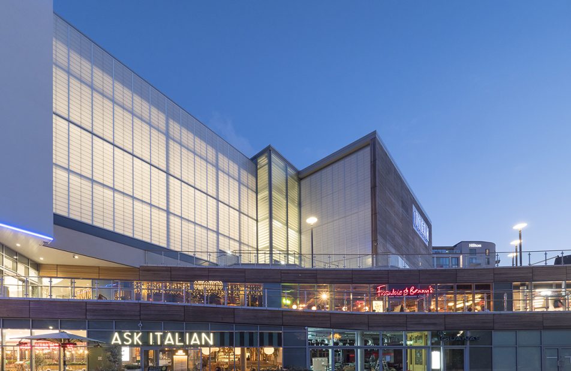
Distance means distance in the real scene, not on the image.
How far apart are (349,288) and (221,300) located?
869cm

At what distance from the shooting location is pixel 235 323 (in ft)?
107

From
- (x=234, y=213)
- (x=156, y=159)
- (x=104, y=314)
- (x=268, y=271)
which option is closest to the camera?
(x=104, y=314)

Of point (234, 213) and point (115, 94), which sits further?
point (234, 213)

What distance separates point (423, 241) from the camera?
72.9 meters

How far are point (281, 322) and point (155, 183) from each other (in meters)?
15.2

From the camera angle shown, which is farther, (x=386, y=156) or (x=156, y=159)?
(x=386, y=156)

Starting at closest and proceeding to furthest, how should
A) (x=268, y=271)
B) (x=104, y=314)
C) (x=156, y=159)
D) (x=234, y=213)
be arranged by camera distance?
(x=104, y=314), (x=268, y=271), (x=156, y=159), (x=234, y=213)

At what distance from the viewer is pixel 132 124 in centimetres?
4100

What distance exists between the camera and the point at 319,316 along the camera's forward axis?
34125 mm

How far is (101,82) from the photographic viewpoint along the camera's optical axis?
38.1 meters

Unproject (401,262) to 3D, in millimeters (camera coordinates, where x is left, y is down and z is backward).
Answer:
(-7478, 4985, -38625)

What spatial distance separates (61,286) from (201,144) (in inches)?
894

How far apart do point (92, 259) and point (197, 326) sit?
9494mm

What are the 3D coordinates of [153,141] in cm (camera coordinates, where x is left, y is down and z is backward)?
(954, -320, -4322)

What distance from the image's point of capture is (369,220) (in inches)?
1991

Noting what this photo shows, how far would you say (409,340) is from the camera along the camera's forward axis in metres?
35.2

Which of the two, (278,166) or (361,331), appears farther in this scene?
(278,166)

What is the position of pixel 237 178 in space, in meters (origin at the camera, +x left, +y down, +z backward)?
(4.41, -0.66, -54.72)

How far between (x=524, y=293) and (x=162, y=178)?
83.8ft

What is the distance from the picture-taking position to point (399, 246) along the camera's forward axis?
186 ft

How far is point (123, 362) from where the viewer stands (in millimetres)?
29922

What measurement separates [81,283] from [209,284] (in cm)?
715
